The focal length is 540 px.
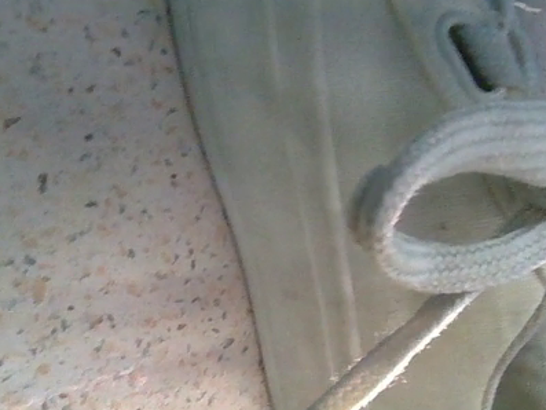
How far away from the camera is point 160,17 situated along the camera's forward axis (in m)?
0.140

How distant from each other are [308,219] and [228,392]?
6.9cm

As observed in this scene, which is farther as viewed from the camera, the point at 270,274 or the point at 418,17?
the point at 270,274

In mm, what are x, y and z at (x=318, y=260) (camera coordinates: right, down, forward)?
(12, 15, 146)

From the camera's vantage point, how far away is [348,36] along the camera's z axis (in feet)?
0.408

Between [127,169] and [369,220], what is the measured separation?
7.8 cm

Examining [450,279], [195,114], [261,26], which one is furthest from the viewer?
[195,114]

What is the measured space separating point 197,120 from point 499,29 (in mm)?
79

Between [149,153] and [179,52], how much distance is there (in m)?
0.027

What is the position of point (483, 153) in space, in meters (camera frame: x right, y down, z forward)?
(0.035, -0.008, 0.088)

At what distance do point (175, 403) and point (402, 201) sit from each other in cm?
10.9

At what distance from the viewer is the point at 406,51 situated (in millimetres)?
127

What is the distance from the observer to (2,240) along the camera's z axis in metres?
0.118

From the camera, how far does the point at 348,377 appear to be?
97 mm

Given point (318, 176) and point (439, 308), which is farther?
point (318, 176)

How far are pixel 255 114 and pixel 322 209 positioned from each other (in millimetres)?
29

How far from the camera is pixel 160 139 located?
144 millimetres

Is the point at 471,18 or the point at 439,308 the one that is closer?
the point at 439,308

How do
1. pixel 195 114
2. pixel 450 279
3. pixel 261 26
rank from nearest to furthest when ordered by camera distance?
1. pixel 450 279
2. pixel 261 26
3. pixel 195 114

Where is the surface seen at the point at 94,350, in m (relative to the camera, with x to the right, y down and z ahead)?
(-0.046, 0.037, 0.136)

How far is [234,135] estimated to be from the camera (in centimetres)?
14.1

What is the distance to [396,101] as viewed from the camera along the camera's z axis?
128 millimetres

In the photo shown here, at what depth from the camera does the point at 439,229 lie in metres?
0.131
